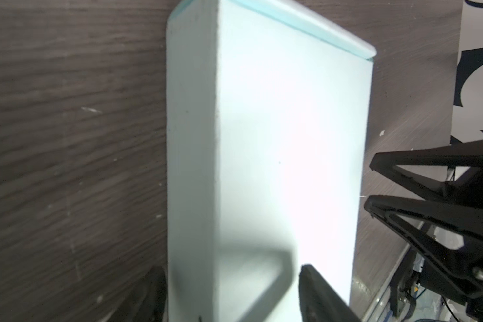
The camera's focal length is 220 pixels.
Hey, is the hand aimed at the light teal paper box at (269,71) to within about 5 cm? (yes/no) No.
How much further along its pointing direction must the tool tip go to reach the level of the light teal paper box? Around 2.0 cm.
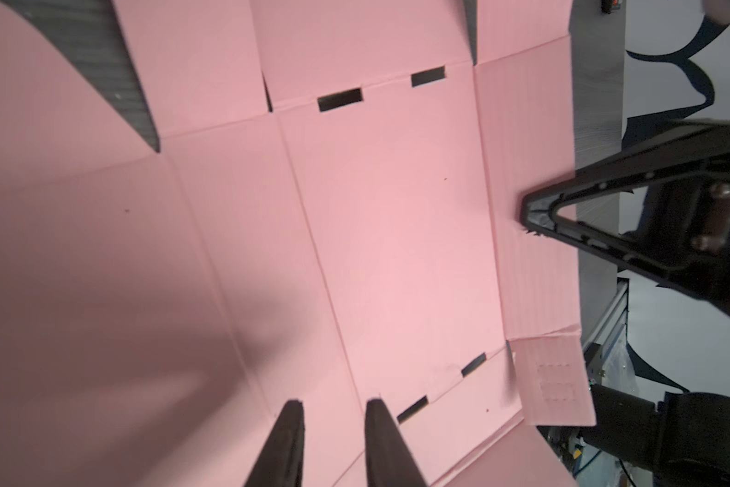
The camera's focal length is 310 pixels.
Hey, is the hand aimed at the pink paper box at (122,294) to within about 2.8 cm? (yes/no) No.
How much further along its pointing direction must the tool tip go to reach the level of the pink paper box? Around 0.8 cm.
